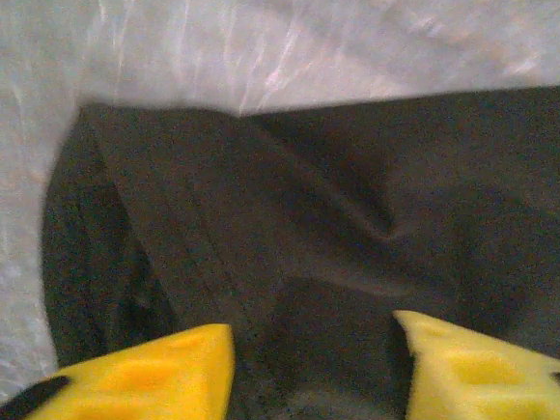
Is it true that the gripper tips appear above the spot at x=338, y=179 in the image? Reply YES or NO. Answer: NO
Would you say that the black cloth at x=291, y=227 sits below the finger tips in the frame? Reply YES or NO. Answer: NO
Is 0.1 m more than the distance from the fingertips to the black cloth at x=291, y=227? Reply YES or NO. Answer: YES
